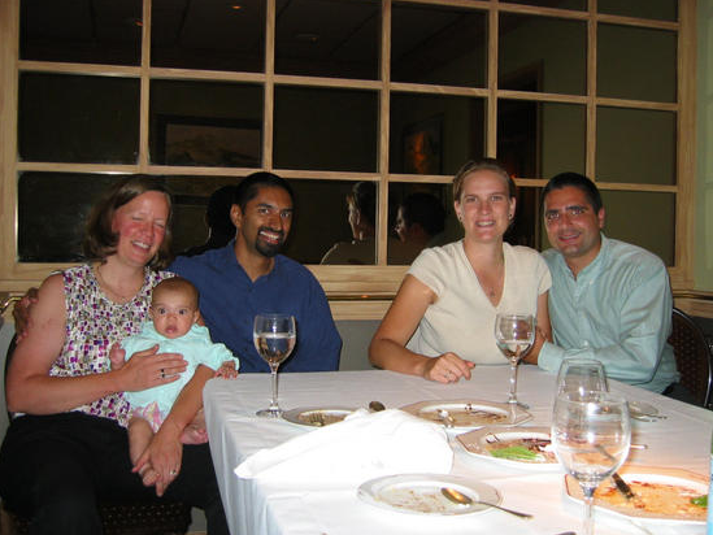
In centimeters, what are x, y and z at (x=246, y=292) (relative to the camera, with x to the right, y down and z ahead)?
(-36, 8, 219)

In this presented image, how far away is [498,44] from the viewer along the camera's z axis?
290 centimetres

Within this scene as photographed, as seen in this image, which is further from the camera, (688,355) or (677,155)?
(677,155)

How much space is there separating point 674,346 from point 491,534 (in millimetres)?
1799

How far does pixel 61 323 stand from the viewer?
1.74 metres

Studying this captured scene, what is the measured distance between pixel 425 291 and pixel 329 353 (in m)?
0.42

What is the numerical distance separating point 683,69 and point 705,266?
3.04 ft

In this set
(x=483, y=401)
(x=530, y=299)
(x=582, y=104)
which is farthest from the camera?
(x=582, y=104)

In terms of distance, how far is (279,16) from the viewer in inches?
109

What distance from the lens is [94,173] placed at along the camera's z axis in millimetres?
2549

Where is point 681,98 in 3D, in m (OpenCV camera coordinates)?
(1.52, -0.79, 3.12)

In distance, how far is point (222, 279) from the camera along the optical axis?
219 centimetres

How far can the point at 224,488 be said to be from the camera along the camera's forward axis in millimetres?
1194

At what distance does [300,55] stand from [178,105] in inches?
21.7

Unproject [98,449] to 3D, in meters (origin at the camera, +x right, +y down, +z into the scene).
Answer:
(-0.63, 0.45, 1.65)

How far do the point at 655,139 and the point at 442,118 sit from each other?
3.70 feet

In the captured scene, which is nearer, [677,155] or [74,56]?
[74,56]

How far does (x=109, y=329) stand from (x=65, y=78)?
1.20m

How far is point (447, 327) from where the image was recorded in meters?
2.03

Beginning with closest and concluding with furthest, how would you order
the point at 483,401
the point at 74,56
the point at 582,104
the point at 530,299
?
the point at 483,401 < the point at 530,299 < the point at 74,56 < the point at 582,104

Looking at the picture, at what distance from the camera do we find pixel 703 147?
311cm

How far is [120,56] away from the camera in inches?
101
